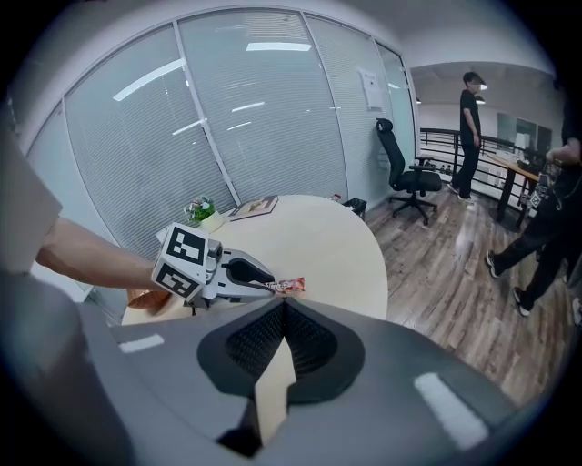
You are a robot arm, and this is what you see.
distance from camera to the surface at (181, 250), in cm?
14.4 centimetres.
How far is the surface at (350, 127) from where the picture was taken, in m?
1.091 metres.
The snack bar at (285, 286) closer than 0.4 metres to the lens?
Yes.
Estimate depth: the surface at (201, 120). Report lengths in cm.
64.9 centimetres.
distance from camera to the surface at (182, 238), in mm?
156 millimetres.
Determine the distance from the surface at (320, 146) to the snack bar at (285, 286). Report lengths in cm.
119.9 centimetres.
